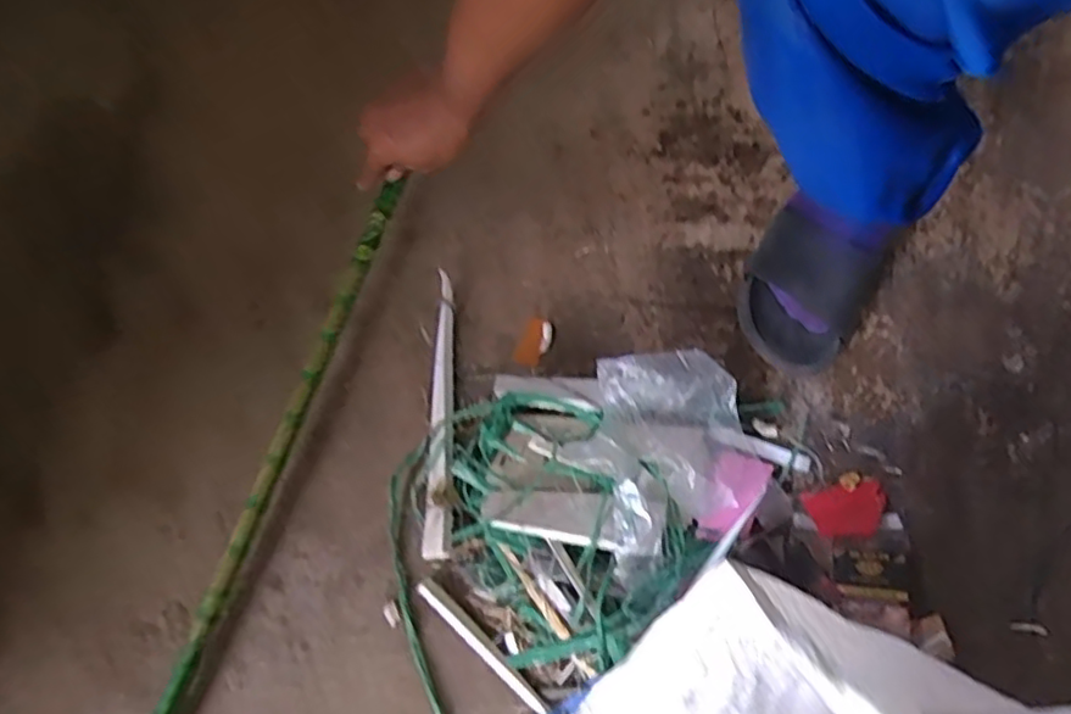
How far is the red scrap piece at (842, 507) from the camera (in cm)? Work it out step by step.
Endpoints: (799, 501), (886, 501)
Actual size ≈ 8.0 cm
Size in pixels = 886 − 799 = 87 px
Focal length ≈ 710 px
Depth = focal length × actual size ÷ size in pixels = 710 × 8.0 ÷ 87 = 65.3 cm
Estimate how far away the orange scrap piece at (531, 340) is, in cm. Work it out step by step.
Endpoints: (547, 319), (523, 366)
Actual size ≈ 5.3 cm
Size in pixels = √((547 − 523)² + (366 − 319)²) = 53 px
Depth = focal length × actual size ÷ size in pixels = 710 × 5.3 ÷ 53 = 71.0 cm
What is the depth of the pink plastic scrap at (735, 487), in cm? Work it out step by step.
Endpoints: (747, 454), (721, 535)
Actual size ≈ 7.6 cm
Size in pixels = √((747 − 721)² + (535 − 454)²) = 85 px
Depth = focal length × actual size ÷ size in pixels = 710 × 7.6 ÷ 85 = 63.5 cm
